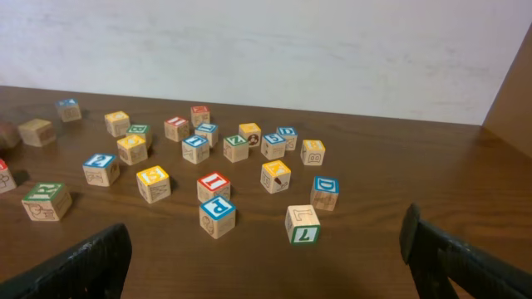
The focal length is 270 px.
[request] which direction does the block at pixel (217, 208) need to be dragged to reach the blue-printed cube at pixel (326, 186), right or left?
[reply] Right.
[request] Would going 9 in forward take the gripper's fingertips beyond the block at pixel (217, 208)? Return a boolean.
[reply] True
